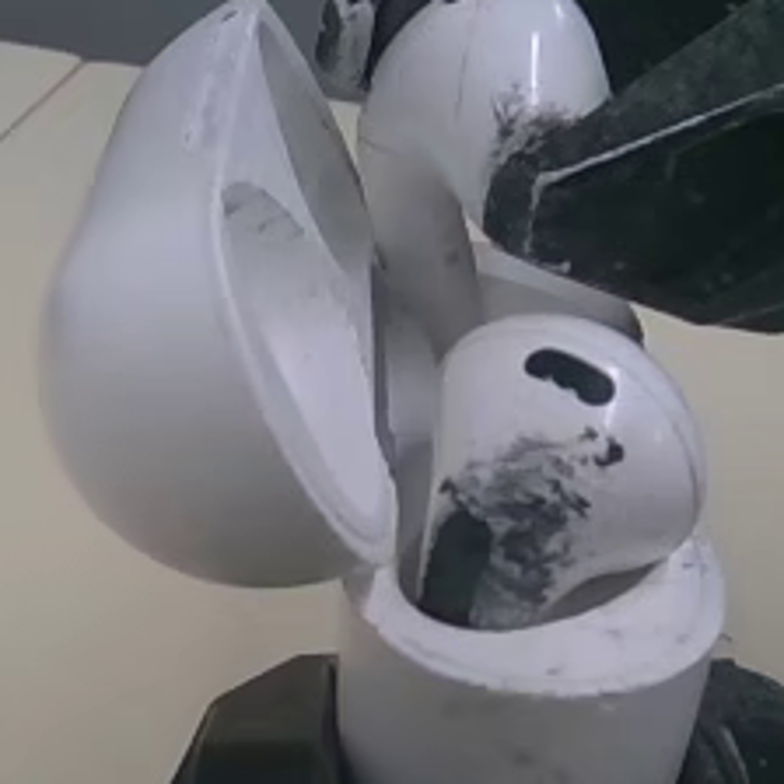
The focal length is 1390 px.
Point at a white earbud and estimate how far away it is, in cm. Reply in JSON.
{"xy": [572, 474], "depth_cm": 6.7}
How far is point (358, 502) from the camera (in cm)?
6.9
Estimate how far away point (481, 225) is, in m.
0.088
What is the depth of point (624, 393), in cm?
6.8
